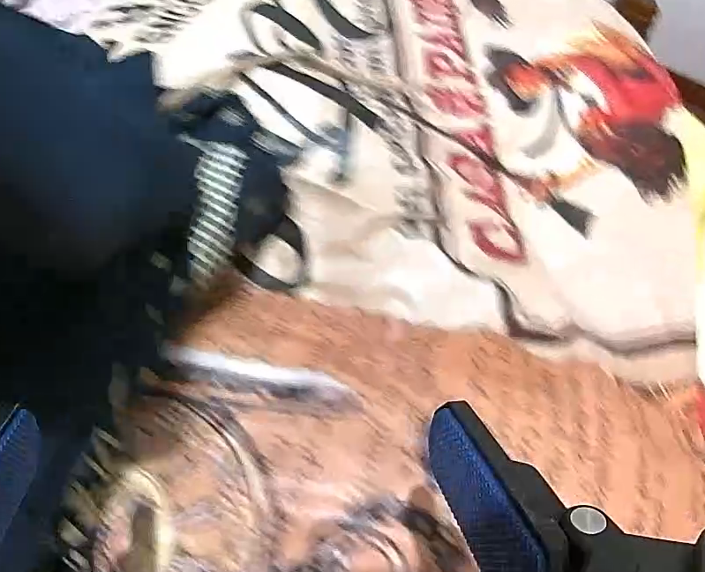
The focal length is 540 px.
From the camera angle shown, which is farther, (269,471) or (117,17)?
(117,17)

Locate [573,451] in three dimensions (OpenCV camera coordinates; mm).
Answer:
(86, 62, 188)

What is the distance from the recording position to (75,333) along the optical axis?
0.175 meters

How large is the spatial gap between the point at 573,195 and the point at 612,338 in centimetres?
8.8

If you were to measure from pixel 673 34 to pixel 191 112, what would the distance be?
60.10 inches

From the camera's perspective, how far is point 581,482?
18.0 cm

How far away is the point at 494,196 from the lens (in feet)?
0.962

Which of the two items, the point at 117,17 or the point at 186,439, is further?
the point at 117,17

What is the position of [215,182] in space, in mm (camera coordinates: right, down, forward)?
(-58, -44, 223)

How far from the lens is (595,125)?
31.8 centimetres

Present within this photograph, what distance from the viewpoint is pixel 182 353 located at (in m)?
0.219

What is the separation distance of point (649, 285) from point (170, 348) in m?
0.257

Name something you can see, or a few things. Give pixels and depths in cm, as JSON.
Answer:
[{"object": "printed bedspread", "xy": [446, 85], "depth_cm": 32.0}]

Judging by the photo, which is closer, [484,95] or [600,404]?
[600,404]

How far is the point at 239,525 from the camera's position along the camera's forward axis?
17.6 cm

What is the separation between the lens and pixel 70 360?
0.172 metres

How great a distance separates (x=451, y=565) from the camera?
0.549 feet

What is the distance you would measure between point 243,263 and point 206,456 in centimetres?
10.0
